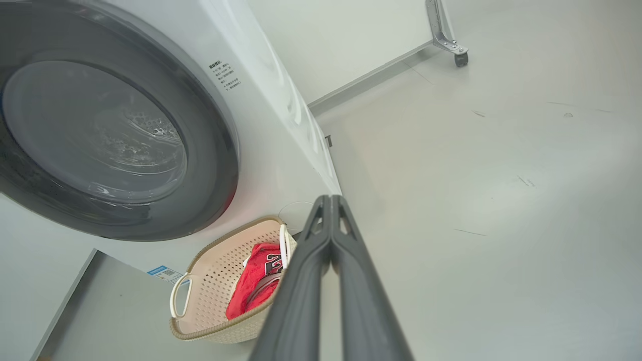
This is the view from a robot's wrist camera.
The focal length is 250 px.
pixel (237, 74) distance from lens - 35.8 cm
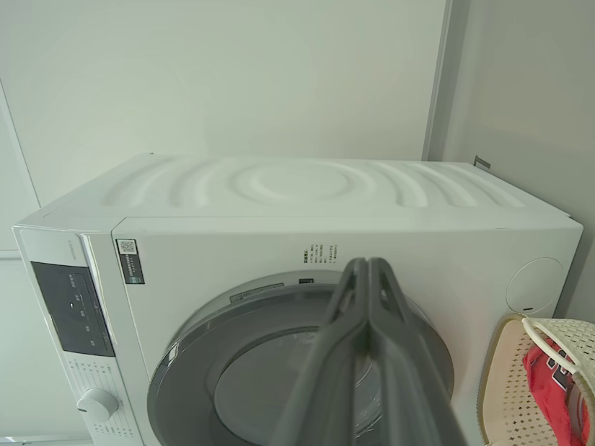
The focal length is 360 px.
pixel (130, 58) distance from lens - 76.3 cm
